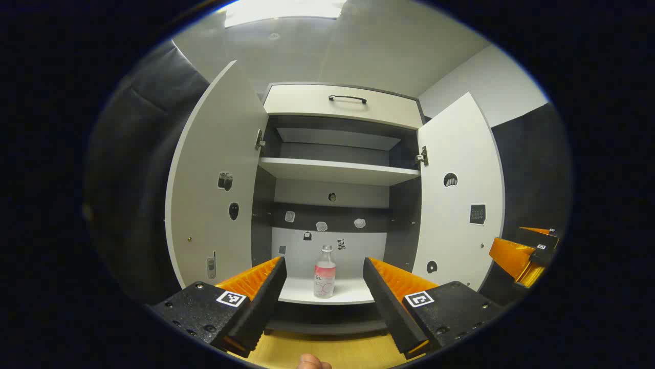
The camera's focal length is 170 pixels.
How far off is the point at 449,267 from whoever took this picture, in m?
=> Somewhere near 0.225 m.
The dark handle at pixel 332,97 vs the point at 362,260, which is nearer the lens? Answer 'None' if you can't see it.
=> The dark handle at pixel 332,97 is closer.
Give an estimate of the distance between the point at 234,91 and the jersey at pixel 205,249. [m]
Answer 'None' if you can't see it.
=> None
